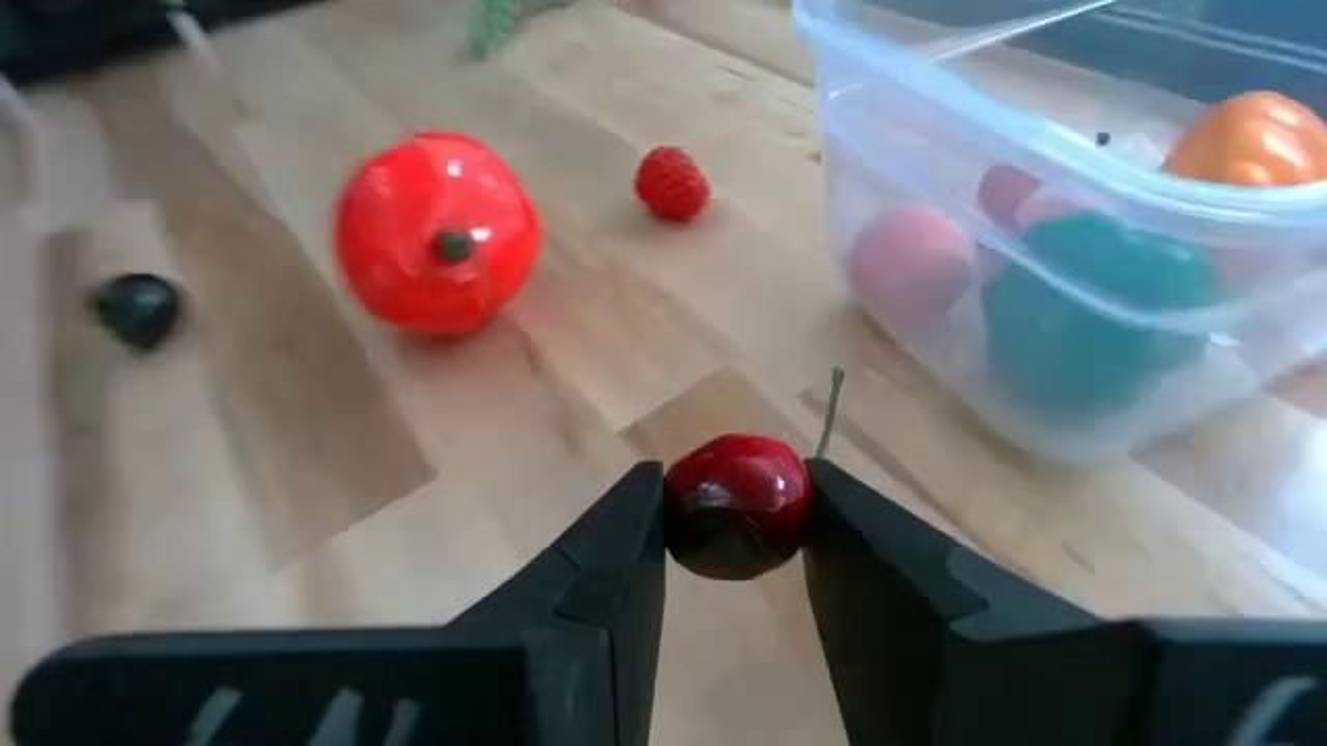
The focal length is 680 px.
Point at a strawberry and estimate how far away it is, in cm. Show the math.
Pixel: (670, 183)
Opposite edges: (646, 155), (694, 215)
Span in pixels = √((694 − 646)² + (215 − 155)²) = 77 px
Physical span ≈ 2.7 cm
Distance = focal length × physical span / span in pixels = 680 × 2.7 / 77 = 23.8 cm
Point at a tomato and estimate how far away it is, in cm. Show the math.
Pixel: (440, 235)
Opposite edges: (363, 305), (504, 164)
Span in pixels = √((504 − 363)² + (305 − 164)²) = 199 px
Physical span ≈ 5.7 cm
Distance = focal length × physical span / span in pixels = 680 × 5.7 / 199 = 19.5 cm
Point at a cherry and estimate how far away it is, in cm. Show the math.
Pixel: (739, 483)
Opposite edges: (738, 434), (738, 579)
Span in pixels = 579 − 434 = 145 px
Physical span ≈ 2.1 cm
Distance = focal length × physical span / span in pixels = 680 × 2.1 / 145 = 9.8 cm
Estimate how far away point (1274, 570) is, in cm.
13.9
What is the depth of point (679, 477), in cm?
9.8
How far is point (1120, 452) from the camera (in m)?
0.156
